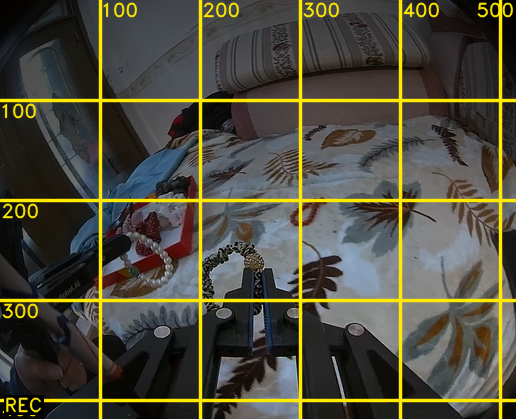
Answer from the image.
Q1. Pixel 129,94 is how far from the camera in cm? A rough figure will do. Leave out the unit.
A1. 98

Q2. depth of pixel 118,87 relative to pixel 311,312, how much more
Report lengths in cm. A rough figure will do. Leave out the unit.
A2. 71

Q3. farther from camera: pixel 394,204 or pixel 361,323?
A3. pixel 394,204

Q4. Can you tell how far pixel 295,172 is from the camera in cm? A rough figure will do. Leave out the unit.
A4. 38

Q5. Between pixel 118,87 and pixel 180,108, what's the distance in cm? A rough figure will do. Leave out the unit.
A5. 59

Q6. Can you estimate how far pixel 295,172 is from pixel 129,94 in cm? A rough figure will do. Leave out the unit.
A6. 139

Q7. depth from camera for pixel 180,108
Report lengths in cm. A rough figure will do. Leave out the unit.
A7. 99

